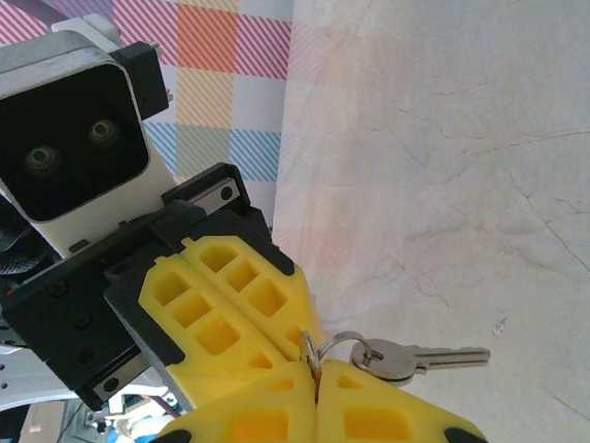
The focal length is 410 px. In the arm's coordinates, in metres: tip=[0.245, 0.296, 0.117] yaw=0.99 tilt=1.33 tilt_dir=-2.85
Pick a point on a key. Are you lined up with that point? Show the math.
Key: at (394, 364)
Where the gripper would land if lowered vertically: (404, 379)
Offset right in the image ≈ -0.002 m
Offset up in the image ≈ 0.003 m
Image right, in the arm's axes = (cos(yaw), sin(yaw)) = (cos(0.99), sin(0.99)) = (0.549, 0.836)
Image up, in the arm's axes = (-sin(yaw), cos(yaw)) = (-0.836, 0.549)
Move = offset right * image right + offset up * image up = -0.002 * (0.549, 0.836) + 0.003 * (-0.836, 0.549) = (-0.004, 0.000) m
Target = tip + move = (0.245, 0.296) + (-0.004, 0.000) = (0.241, 0.296) m
Distance to move = sqrt((-0.004)^2 + 0.000^2) = 0.004 m
Lined up (within 0.02 m)? 0.004 < 0.02, so yes
